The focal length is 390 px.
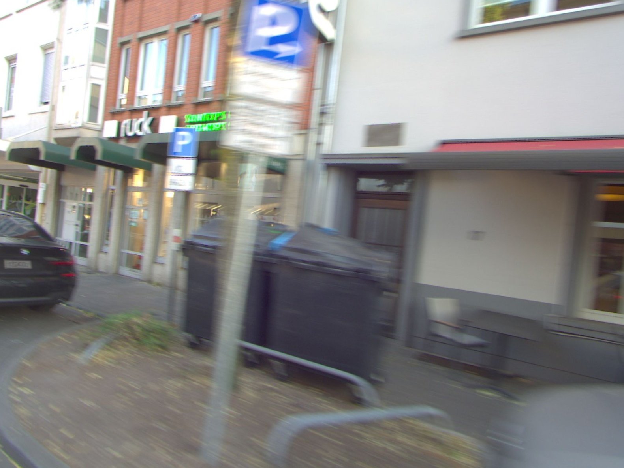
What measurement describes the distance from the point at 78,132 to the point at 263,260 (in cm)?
852

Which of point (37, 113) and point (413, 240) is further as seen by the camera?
point (37, 113)

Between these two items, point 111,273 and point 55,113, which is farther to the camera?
point 55,113

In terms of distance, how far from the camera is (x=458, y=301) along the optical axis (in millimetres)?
5709

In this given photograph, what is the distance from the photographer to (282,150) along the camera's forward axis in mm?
2370

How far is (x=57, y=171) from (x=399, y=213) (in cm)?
1006

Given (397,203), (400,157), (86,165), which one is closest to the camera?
(400,157)

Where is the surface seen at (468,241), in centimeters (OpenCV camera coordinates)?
(226, 11, 574)

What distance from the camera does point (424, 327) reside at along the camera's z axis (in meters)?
5.92

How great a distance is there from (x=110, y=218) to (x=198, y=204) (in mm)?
3371

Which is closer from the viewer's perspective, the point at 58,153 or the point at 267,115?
the point at 267,115

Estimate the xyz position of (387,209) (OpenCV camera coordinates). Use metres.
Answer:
(1.25, -0.40, 6.59)

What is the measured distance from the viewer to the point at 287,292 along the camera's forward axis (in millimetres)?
3972

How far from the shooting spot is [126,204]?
9.61 m

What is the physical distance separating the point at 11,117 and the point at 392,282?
14720 millimetres

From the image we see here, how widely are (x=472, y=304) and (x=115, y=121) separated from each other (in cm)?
931

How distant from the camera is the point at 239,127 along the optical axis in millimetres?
2389

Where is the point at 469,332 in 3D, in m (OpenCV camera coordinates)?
(2.24, 1.35, 5.65)

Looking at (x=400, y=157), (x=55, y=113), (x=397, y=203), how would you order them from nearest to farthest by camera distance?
1. (x=400, y=157)
2. (x=397, y=203)
3. (x=55, y=113)

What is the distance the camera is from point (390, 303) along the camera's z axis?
3931 millimetres

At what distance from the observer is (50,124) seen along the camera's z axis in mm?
11339

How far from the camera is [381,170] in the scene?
6.56 metres

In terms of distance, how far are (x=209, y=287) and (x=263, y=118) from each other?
103 inches
